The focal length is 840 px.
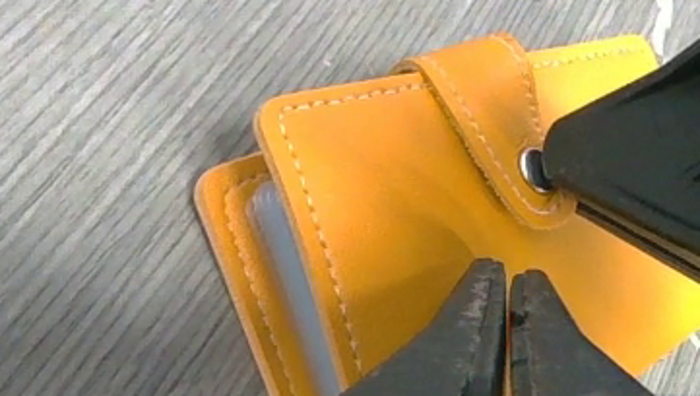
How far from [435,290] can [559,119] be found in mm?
43

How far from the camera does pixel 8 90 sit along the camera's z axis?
0.437 ft

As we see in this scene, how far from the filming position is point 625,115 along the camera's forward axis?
0.474 feet

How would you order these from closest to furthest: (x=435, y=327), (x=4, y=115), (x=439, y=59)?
(x=435, y=327) < (x=4, y=115) < (x=439, y=59)

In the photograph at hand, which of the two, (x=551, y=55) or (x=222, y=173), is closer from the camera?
(x=222, y=173)

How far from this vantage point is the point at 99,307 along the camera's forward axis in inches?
5.32

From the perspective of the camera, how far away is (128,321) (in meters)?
0.137

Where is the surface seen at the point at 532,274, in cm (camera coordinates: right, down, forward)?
(3.1, 1.3, 13.8)

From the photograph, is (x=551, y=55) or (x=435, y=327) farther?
(x=551, y=55)

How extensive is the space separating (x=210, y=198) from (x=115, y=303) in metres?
0.022

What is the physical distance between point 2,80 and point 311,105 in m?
0.044

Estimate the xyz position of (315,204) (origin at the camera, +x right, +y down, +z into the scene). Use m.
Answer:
(-0.005, 0.001, 0.136)

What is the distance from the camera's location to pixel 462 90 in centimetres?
15.4

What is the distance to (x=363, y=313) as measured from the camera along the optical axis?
0.137 meters

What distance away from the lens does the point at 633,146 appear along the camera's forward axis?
0.140 meters

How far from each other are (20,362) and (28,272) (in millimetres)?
13

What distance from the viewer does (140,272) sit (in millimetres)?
139

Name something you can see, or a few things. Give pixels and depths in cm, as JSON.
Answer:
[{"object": "strap", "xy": [485, 123], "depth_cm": 15.5}]
